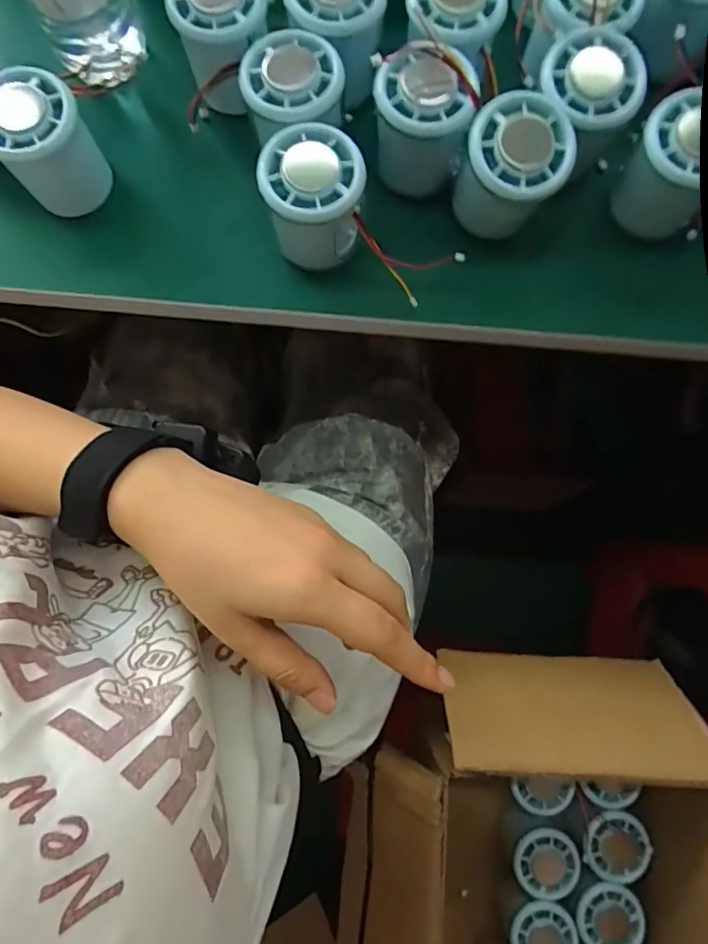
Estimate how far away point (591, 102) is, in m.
0.276
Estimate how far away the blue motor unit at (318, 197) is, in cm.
29.5
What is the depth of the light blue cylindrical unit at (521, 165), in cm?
29.7
